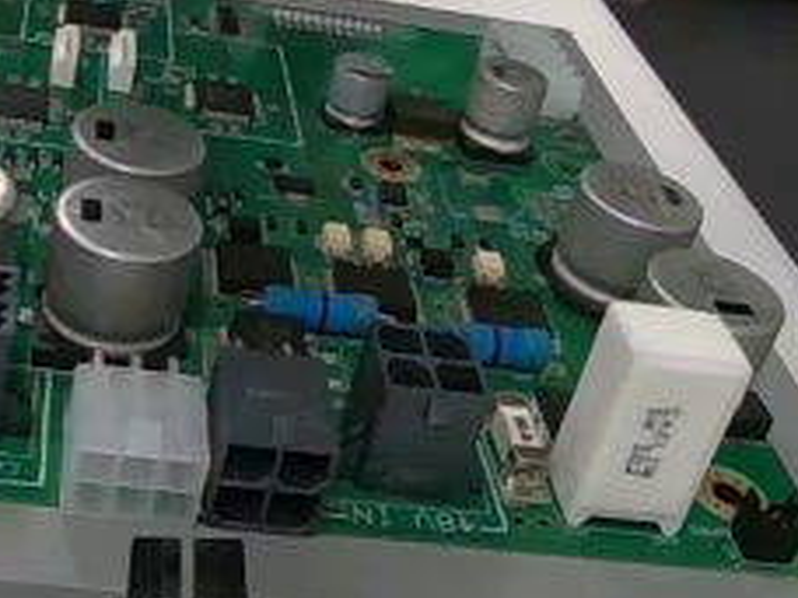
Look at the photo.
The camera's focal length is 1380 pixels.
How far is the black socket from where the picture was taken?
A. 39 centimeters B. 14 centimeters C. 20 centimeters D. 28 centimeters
B
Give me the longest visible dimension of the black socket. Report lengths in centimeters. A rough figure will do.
2 centimeters.
